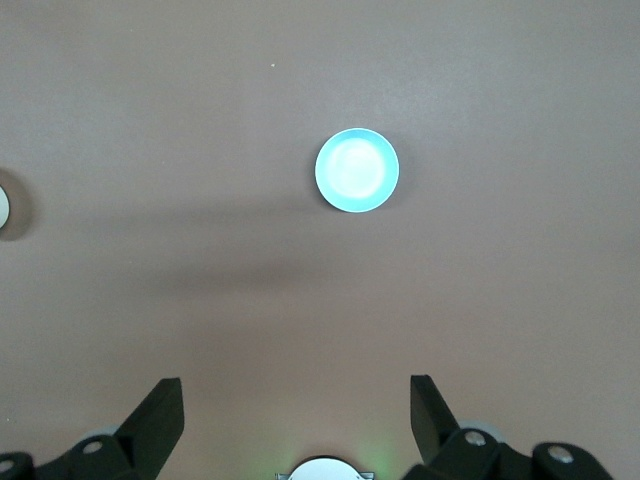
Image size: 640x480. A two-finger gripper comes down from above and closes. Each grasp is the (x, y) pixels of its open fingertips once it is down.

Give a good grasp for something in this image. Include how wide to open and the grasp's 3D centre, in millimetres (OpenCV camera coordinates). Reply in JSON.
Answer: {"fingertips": [[353, 185], [383, 214]], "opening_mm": 66, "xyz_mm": [71, -63, 595]}

